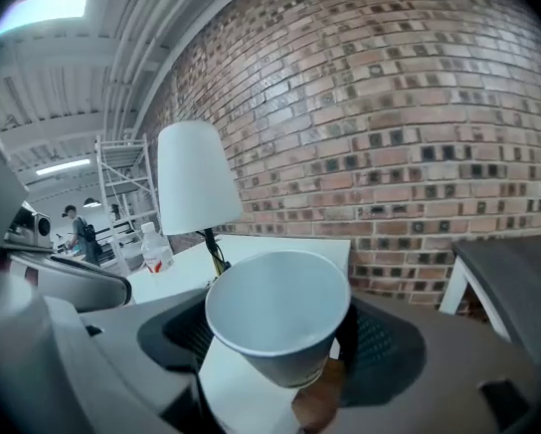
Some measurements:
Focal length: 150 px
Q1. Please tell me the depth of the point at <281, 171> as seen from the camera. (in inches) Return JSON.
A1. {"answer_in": 24.3}

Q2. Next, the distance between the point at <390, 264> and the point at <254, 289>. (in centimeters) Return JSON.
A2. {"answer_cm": 60.5}

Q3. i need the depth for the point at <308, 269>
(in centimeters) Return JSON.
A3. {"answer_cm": 8.8}

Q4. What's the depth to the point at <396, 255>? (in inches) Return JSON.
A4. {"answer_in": 17.3}

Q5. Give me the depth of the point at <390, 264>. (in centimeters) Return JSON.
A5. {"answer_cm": 45.8}

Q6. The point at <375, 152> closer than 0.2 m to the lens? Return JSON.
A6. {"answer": false}

